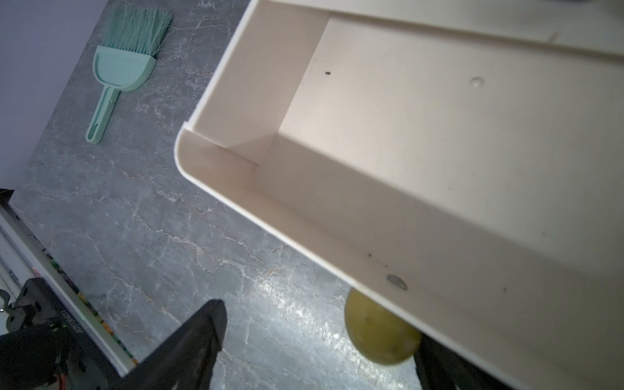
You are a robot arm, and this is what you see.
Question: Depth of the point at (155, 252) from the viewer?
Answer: approximately 0.253 meters

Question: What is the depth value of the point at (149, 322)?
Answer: approximately 0.242 meters

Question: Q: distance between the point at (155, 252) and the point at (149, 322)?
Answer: approximately 0.070 meters

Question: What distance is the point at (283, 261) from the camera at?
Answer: approximately 0.207 meters

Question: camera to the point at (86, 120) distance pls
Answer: approximately 0.325 meters

